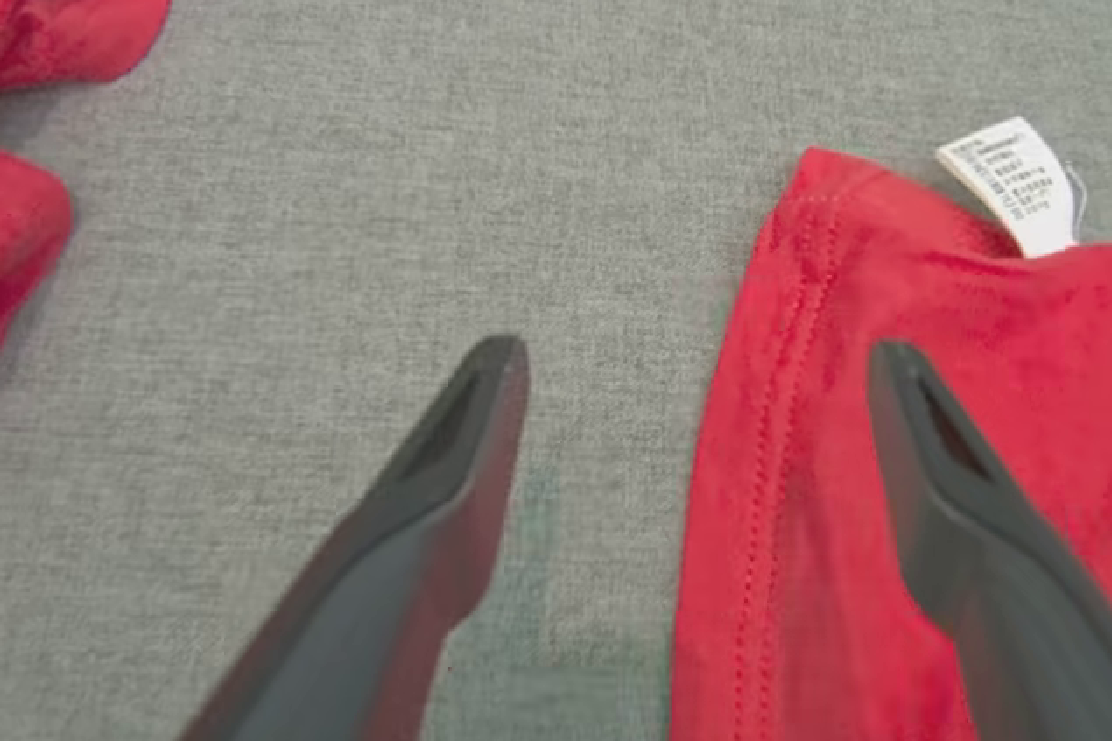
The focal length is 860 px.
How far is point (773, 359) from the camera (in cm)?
16.6
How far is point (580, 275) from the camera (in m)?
0.17
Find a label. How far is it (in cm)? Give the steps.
Location: (1002, 163)
Edge pixels: (976, 133), (1074, 243)
Size in the image = √((1074 - 976)² + (243 - 133)²) = 147 px
True size ≈ 3.2 cm
Distance = focal length · true size / size in the image = 860 · 3.2 / 147 = 18.7 cm
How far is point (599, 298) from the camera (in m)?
0.17
